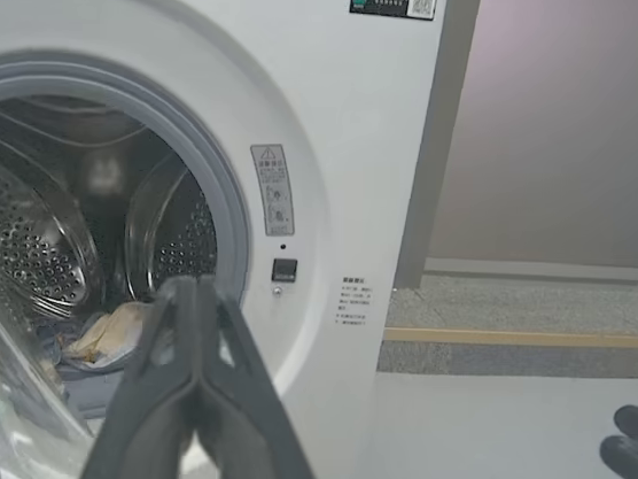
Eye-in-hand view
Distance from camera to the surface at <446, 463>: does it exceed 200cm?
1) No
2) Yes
1) No
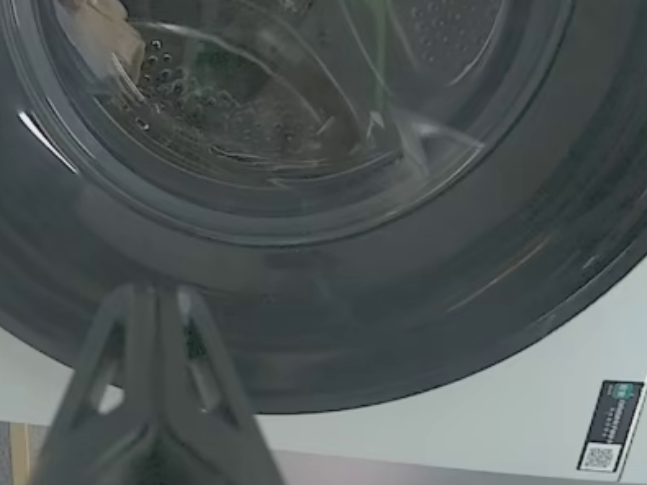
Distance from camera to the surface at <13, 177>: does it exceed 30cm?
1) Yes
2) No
1) Yes
